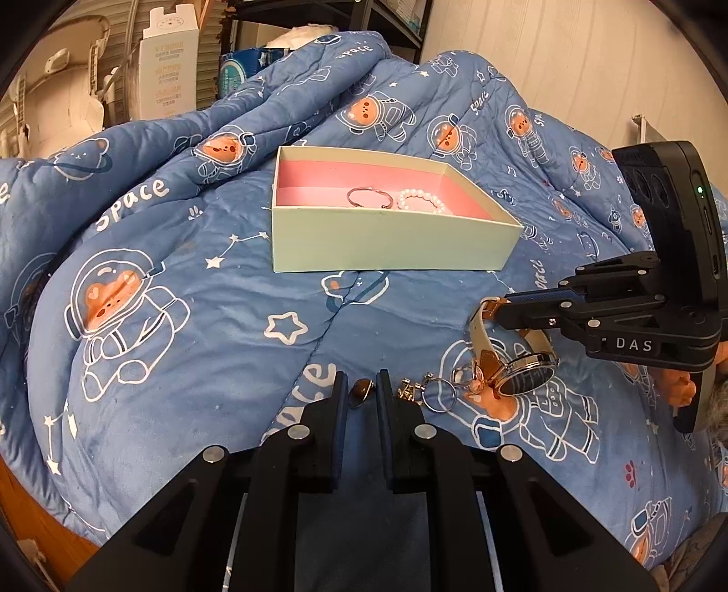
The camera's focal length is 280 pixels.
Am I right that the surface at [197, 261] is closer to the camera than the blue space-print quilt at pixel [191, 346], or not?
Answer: No
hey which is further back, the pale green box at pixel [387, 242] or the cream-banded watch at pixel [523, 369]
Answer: The pale green box
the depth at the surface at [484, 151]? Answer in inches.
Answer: Approximately 16.0 inches
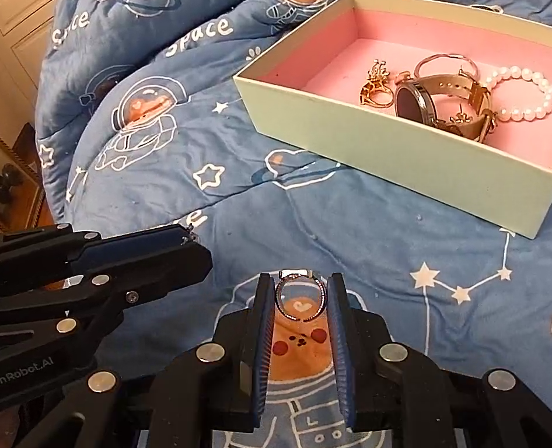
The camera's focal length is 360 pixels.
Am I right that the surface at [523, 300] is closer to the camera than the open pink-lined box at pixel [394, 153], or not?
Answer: Yes
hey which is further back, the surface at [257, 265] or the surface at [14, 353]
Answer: The surface at [257, 265]
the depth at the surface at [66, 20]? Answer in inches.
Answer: Approximately 12.0 inches
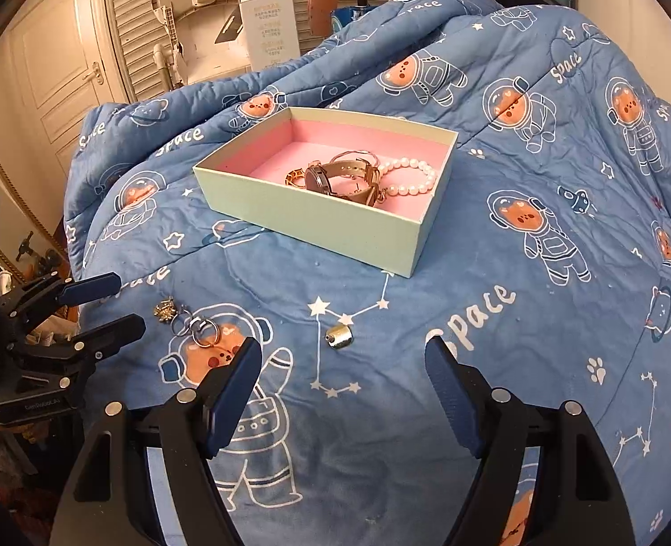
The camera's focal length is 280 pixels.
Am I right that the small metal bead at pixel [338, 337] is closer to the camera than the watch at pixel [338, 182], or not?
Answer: Yes
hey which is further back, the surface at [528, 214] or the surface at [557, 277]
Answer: The surface at [528, 214]
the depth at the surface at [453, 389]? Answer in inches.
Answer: Approximately 3.2 inches
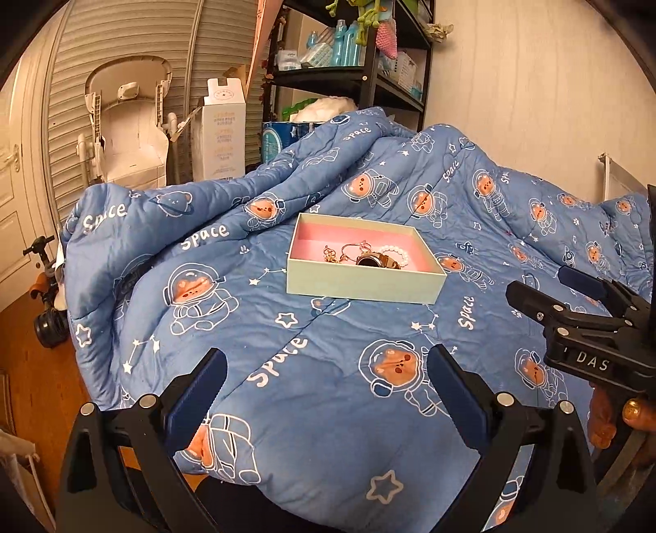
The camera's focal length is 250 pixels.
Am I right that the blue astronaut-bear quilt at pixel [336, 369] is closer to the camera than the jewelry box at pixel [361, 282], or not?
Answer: Yes
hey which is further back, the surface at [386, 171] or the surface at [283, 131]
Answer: The surface at [283, 131]
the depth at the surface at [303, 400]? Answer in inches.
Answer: Approximately 7.2 inches
